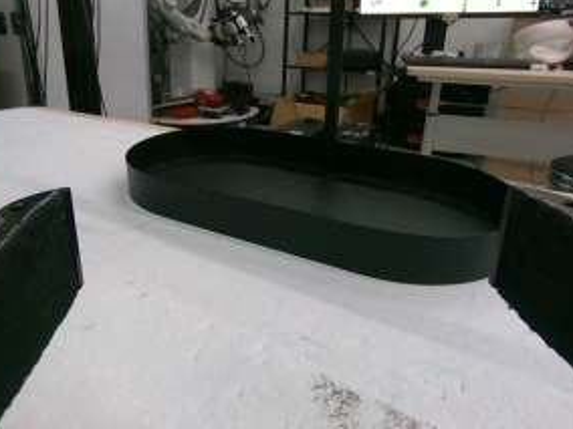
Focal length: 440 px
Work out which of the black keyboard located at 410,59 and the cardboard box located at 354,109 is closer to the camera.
The black keyboard.
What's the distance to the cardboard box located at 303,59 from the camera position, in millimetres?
3135 millimeters.
